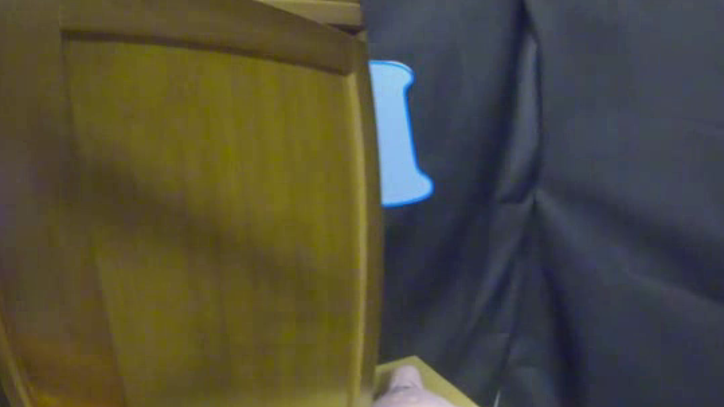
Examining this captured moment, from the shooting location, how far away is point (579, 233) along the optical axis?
85.0cm

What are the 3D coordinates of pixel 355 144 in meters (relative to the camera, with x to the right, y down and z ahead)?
(-0.003, -0.047, 0.306)

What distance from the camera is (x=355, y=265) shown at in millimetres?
319

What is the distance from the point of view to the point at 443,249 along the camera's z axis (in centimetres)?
85.2

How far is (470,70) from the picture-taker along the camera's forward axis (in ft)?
2.77

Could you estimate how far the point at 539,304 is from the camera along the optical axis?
0.95 meters

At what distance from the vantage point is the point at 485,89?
86.0cm

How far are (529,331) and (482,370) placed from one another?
15.6cm

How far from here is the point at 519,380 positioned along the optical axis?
97.6cm

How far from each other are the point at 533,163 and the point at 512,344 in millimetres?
485

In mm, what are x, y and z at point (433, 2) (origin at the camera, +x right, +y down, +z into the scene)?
(184, -470, 815)

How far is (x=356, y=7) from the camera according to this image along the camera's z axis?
0.954ft

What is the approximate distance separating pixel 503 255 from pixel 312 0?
79.4 cm

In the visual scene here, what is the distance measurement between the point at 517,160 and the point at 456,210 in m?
0.21

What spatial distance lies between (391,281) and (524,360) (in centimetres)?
47.8

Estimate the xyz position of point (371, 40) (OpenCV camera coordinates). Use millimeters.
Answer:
(39, -334, 750)

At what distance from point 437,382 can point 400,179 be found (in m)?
0.41

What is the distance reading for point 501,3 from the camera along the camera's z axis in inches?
34.89
